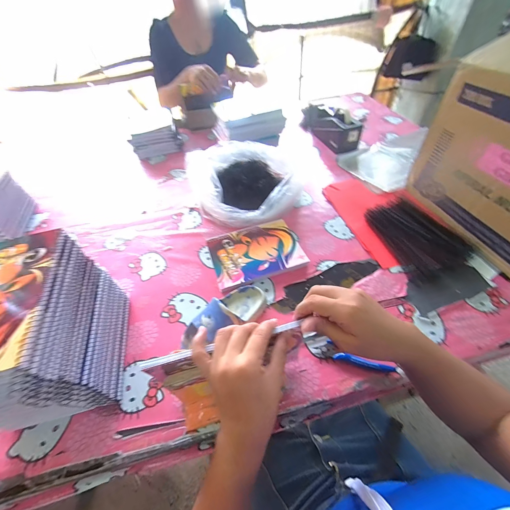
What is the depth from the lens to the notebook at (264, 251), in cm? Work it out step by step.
Edges: (213, 267), (297, 239)
Real size across the view: about 20.5 cm
Apparent size = sqrt((297 - 213)^2 + (267 - 239)^2) = 89 px
Focal length: about 240 px
Depth = focal length * real size / apparent size = 240 * 20.5 / 89 = 55.3 cm
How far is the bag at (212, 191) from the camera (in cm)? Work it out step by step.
Edges: (189, 184), (302, 184)
Real size across the view: about 29.8 cm
Apparent size = 302 - 189 = 113 px
Depth = focal length * real size / apparent size = 240 * 29.8 / 113 = 63.3 cm
